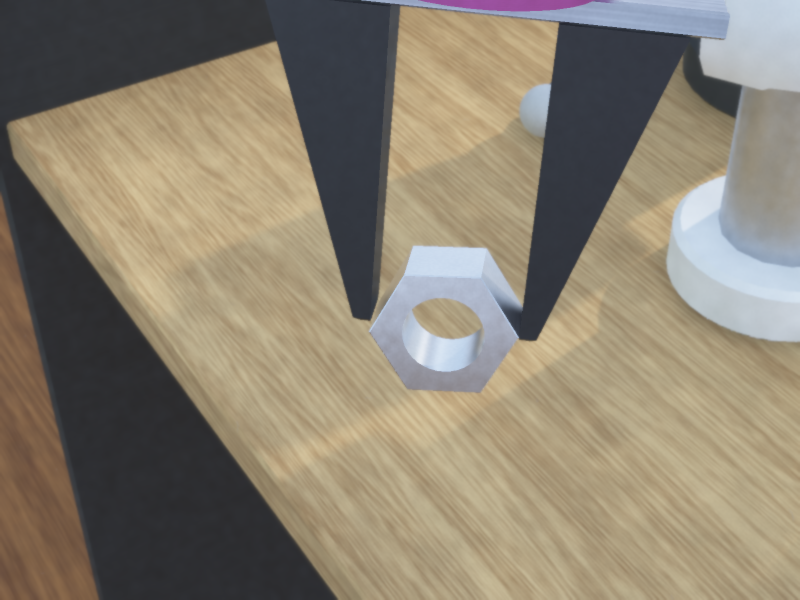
shallower of the nut at (435,354) and the surface at (70,239) - the nut at (435,354)
Distance (the surface at (403,226), the nut at (435,354)) - 18.4 inches
d(the surface at (70,239), the surface at (685,257)) - 18.3 inches
